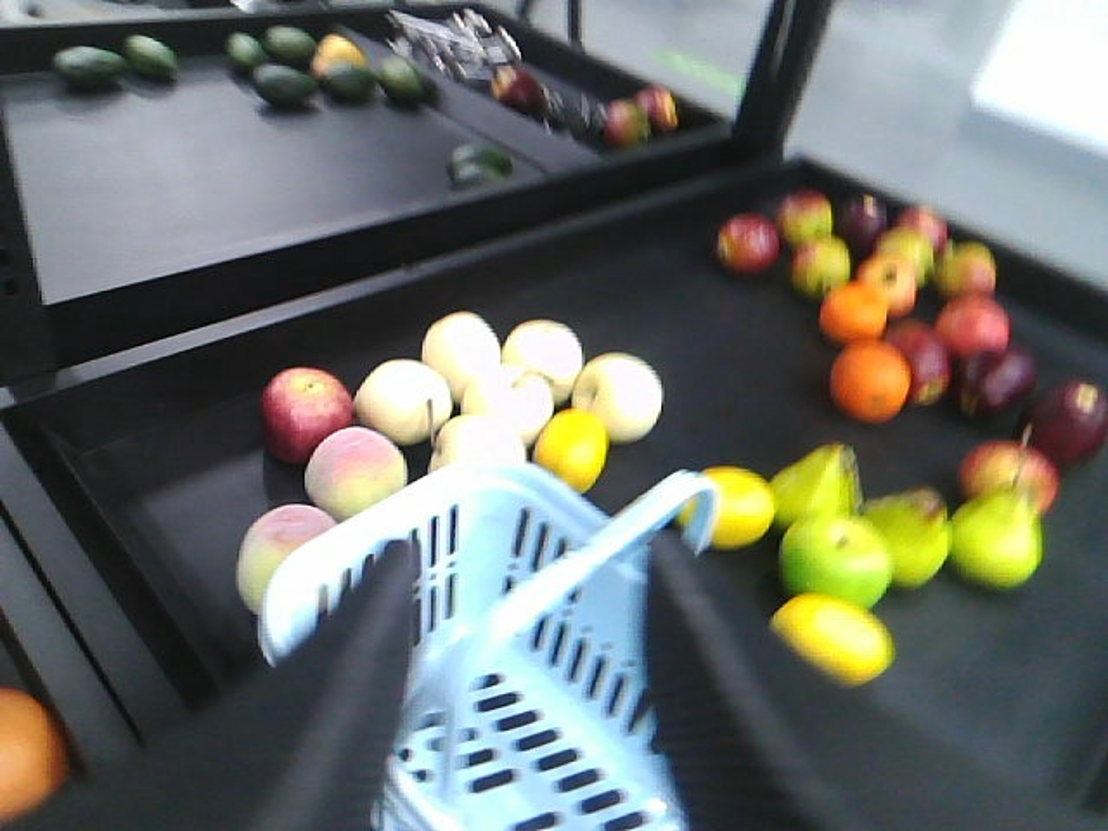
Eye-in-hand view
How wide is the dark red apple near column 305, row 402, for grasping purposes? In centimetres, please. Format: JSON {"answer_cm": 8.1}
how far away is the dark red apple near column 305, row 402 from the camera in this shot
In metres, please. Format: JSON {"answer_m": 0.727}
